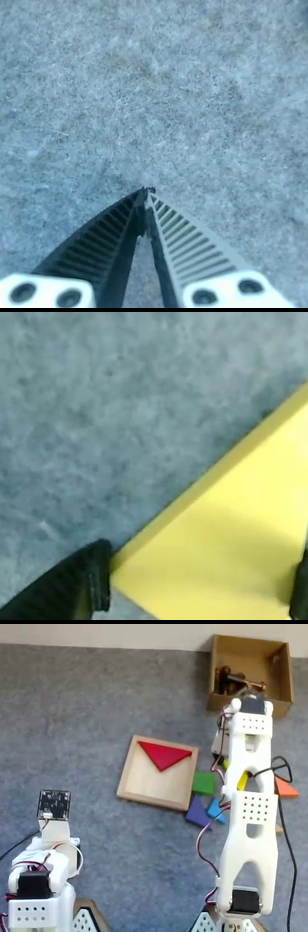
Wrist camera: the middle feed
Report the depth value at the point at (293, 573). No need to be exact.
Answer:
11 centimetres.
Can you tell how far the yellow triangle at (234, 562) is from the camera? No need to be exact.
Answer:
11 centimetres.
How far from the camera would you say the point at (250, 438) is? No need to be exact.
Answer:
10 centimetres.
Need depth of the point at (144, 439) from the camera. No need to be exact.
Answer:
11 centimetres.
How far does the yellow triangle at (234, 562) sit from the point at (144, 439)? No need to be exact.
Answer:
4 centimetres.
